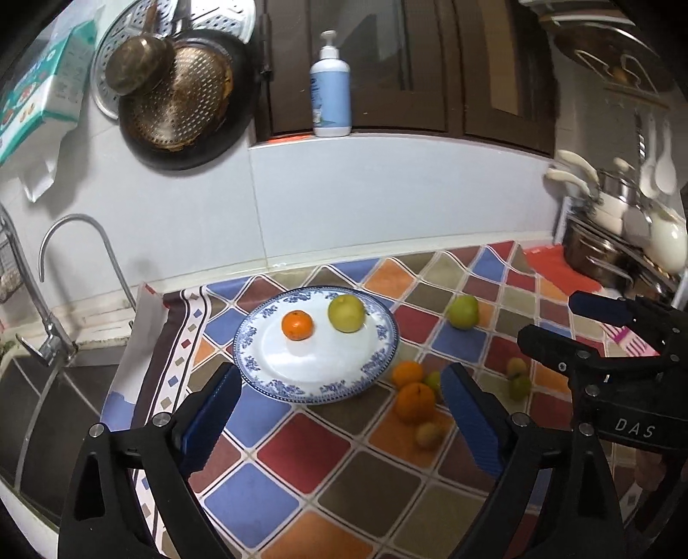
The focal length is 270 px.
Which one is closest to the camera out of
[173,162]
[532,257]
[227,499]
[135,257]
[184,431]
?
[184,431]

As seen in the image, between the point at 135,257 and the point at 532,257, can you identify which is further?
the point at 532,257

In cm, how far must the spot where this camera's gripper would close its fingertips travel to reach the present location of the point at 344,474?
14.5

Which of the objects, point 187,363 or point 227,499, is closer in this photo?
point 227,499

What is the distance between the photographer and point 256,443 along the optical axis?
0.224 metres

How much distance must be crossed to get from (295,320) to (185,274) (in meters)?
0.241

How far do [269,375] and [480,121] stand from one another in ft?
2.013

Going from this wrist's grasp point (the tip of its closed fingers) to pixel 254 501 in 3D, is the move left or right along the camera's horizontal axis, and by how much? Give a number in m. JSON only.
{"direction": "left", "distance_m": 0.076}

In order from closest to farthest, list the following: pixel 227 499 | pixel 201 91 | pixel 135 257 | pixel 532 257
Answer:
1. pixel 227 499
2. pixel 201 91
3. pixel 135 257
4. pixel 532 257

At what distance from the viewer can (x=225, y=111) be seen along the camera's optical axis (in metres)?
0.260

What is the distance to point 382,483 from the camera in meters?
0.187

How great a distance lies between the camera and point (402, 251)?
46.3cm

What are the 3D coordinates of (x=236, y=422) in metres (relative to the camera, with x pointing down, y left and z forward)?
(0.140, 0.112, 0.244)

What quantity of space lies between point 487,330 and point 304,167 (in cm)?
36.4

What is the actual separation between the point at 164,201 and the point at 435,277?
0.483 metres

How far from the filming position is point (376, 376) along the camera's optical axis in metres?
0.278

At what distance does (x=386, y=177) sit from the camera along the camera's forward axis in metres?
0.399

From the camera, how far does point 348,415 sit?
0.252m

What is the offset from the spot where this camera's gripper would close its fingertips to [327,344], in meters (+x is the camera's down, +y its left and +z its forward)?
(0.033, 0.017, 0.209)

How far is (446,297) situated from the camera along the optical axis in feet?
1.361

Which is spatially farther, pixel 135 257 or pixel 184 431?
pixel 135 257

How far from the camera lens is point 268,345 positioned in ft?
1.104

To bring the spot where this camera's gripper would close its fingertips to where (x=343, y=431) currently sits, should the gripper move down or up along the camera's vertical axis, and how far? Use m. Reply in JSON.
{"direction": "down", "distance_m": 0.103}

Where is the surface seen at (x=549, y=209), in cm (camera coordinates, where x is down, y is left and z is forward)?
(-21.3, -53.7, 50.1)

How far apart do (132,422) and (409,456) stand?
0.329 metres

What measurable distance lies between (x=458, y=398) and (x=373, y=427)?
0.575ft

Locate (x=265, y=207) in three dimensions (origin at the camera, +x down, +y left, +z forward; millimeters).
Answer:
(-132, 118, 385)
